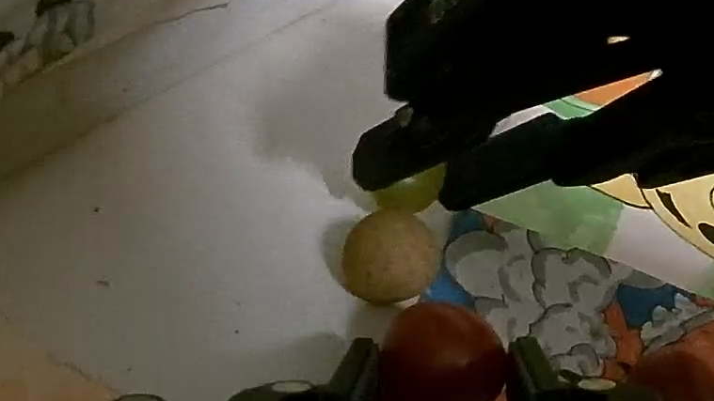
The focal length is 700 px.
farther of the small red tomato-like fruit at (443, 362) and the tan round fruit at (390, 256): The tan round fruit
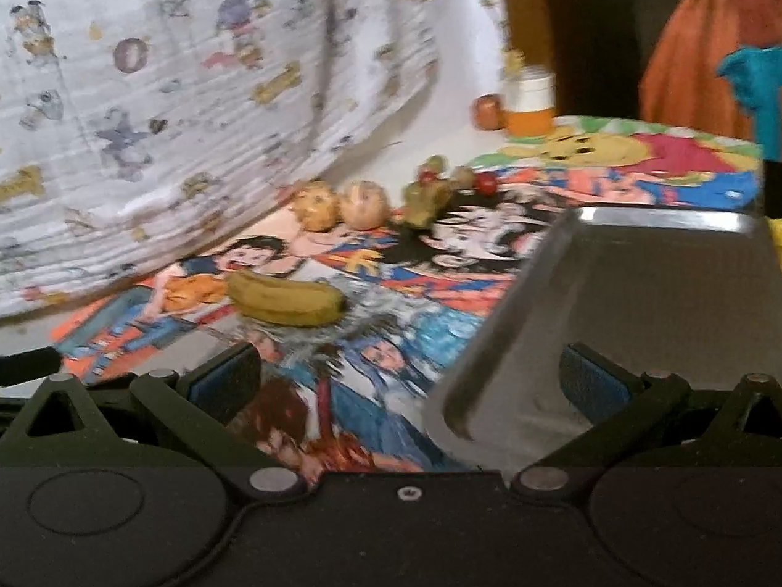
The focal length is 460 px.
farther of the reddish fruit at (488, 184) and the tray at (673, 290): The reddish fruit
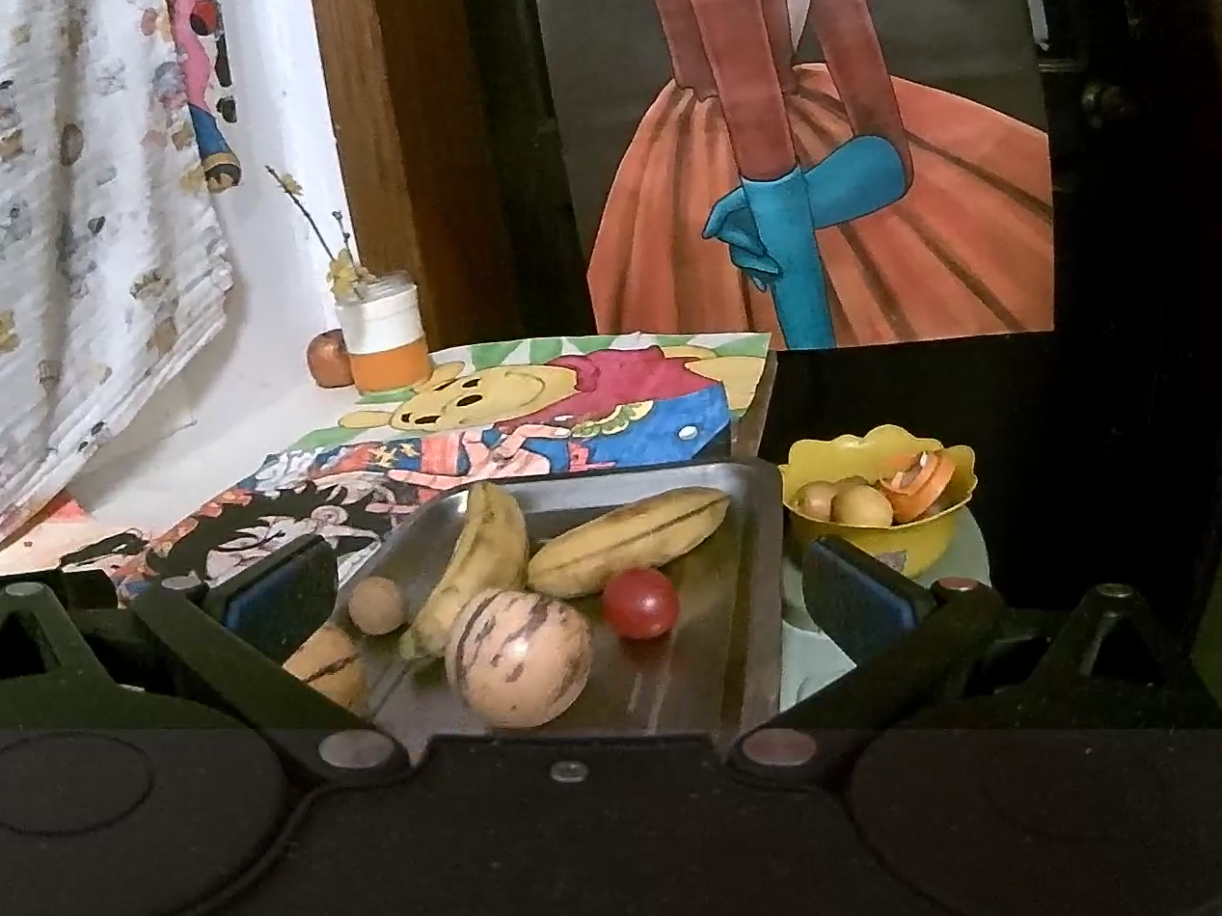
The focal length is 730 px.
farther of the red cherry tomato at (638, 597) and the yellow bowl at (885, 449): The yellow bowl
